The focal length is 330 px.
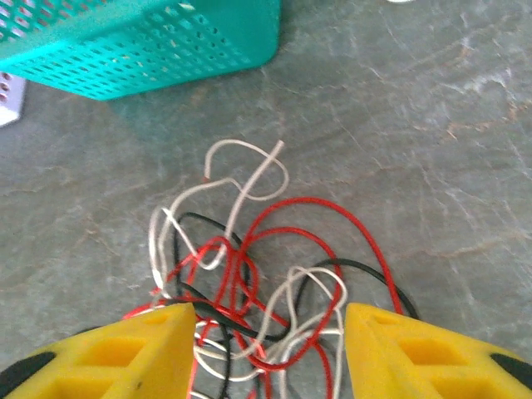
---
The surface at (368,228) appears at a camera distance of 0.189 m.
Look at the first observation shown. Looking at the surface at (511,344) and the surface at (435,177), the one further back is the surface at (435,177).
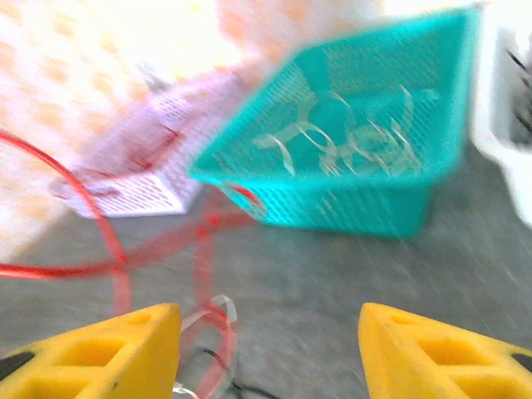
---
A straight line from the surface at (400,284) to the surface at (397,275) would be 0.010 m long.
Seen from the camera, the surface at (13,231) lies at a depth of 0.622 m.
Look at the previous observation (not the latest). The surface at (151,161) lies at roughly 0.273 m from the camera.
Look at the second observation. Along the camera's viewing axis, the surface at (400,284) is 0.278 m out.
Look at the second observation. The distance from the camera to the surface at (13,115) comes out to 0.609 m.
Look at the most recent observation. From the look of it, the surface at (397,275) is 0.286 m from the camera.
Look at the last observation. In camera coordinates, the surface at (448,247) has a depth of 0.289 m.
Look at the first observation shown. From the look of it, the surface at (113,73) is 0.251 m from the camera.
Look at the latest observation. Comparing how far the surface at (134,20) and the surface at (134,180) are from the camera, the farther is the surface at (134,20).
